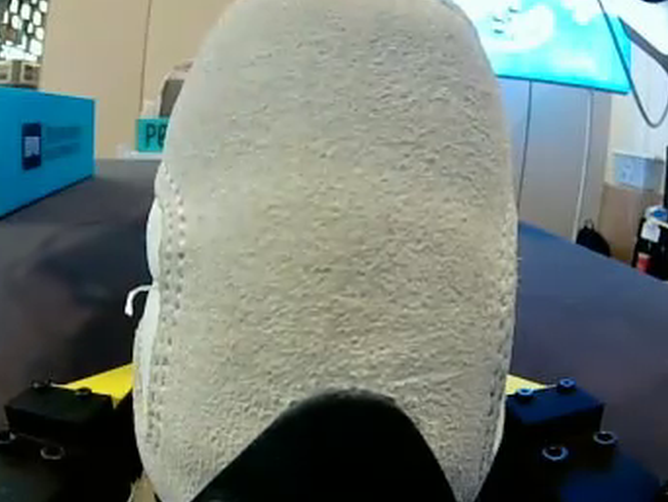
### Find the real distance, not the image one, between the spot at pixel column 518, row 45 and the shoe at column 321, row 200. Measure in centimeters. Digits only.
201.3

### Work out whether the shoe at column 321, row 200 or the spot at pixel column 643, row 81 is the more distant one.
spot at pixel column 643, row 81

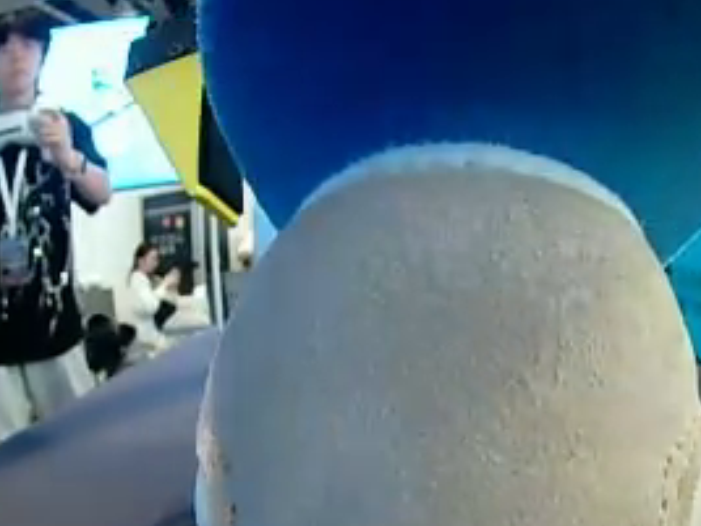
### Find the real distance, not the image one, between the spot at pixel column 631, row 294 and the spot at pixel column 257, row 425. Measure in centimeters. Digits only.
4.7

